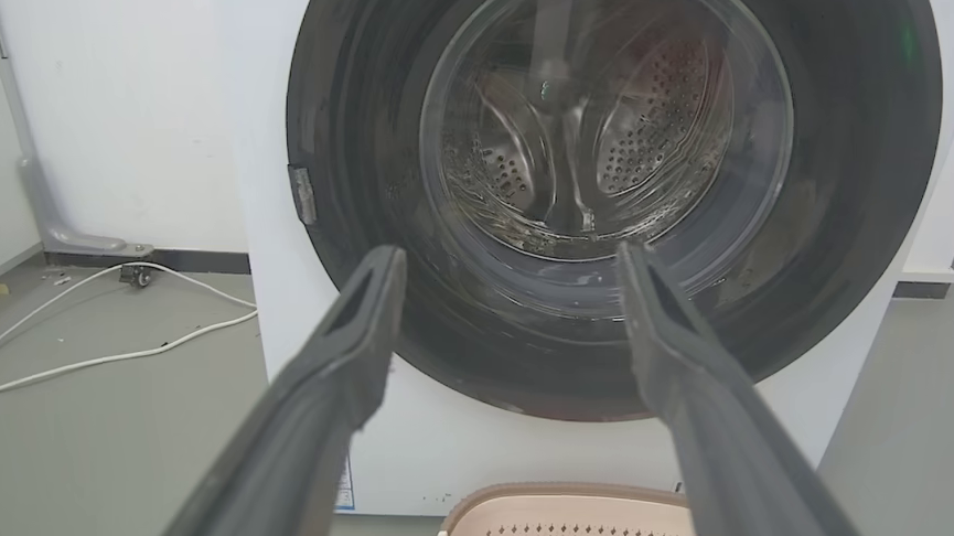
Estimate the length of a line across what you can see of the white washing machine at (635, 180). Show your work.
True size ≈ 55.1 cm
Opposite edges: (240, 180), (929, 180)
Apparent size = 929 - 240 = 689 px
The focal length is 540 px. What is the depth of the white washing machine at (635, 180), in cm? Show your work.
Distance = focal length · true size / apparent size = 540 · 55.1 / 689 = 43.2 cm
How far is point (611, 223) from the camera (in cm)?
53.2
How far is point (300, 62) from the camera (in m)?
0.393
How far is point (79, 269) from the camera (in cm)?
115.7
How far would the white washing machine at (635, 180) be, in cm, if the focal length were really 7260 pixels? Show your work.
Distance = focal length · true size / apparent size = 7260 · 55.1 / 689 = 580.6 cm
